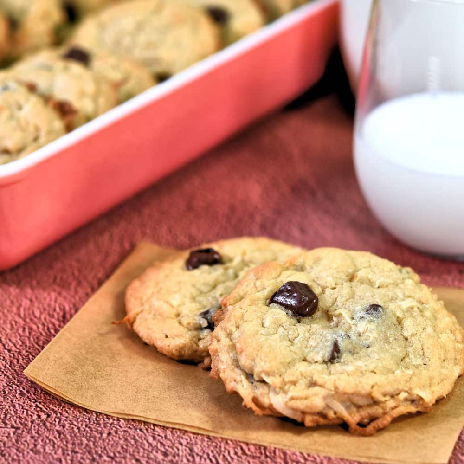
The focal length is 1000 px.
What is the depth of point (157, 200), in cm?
41.4
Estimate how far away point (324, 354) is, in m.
0.290
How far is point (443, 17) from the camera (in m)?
0.356
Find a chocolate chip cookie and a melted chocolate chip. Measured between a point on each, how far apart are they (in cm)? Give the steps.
Chocolate chip cookie: at (193, 293), depth ≈ 33.3 cm
Melted chocolate chip: at (296, 299), depth ≈ 30.1 cm
Offset across the image ≈ 3.2 cm
Depth offset = 33.3 − 30.1 = 3.2 cm
Total distance = √(offset across the image² + depth offset²) = √(3.2² + 3.2²) = 4.5 cm
